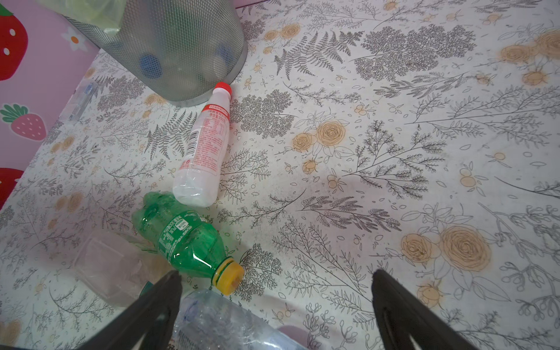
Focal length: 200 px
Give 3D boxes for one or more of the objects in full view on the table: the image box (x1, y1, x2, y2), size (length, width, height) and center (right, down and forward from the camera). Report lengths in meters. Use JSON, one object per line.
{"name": "white plastic bottle", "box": [173, 83, 232, 207], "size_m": [0.201, 0.042, 0.065], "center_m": [-0.096, -0.053, 0.292]}

